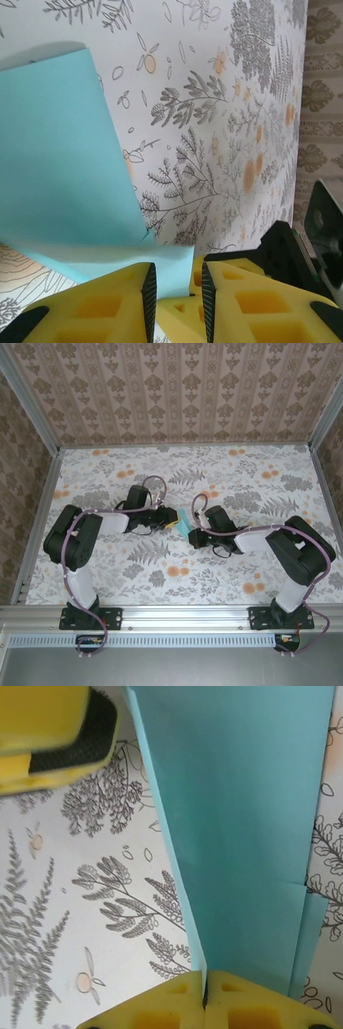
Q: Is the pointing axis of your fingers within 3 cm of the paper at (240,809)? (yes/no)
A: no
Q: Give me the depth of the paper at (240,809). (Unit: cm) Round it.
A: approximately 11 cm
